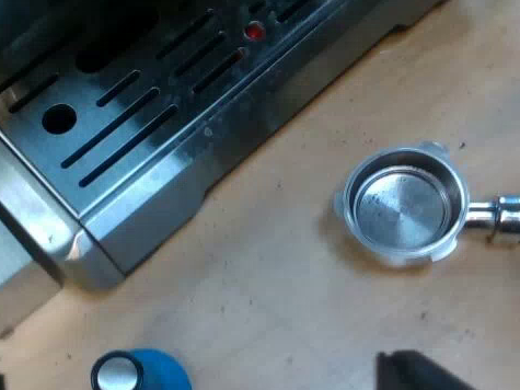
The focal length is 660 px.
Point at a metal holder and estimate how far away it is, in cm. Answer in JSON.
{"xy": [404, 205], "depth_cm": 35.5}
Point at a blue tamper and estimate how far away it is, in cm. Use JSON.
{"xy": [141, 386], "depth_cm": 29.1}
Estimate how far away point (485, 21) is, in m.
0.409
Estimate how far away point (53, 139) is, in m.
0.355
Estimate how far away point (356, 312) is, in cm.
36.0
